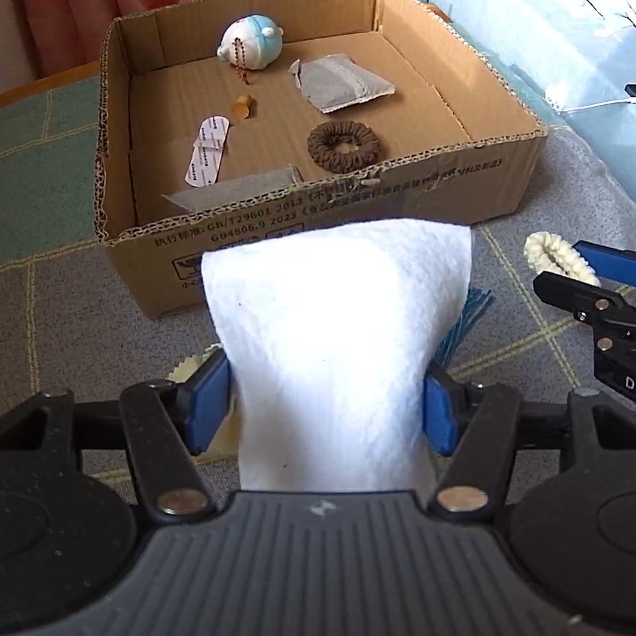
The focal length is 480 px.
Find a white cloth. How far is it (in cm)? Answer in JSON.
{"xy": [333, 322], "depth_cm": 13.2}
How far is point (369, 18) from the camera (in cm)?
41.9
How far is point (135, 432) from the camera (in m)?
0.075
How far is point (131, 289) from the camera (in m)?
0.230
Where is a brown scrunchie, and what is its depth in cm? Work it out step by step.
Location: (325, 137)
Edge pixels: (308, 147), (380, 147)
Apparent span = 380 - 308 = 72 px
Real span: about 4.7 cm
Depth = focal length * real span / apparent span = 480 * 4.7 / 72 = 31.3 cm
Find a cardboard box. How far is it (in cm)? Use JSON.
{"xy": [432, 177], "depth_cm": 24.4}
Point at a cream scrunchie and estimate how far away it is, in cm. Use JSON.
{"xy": [546, 253], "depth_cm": 23.9}
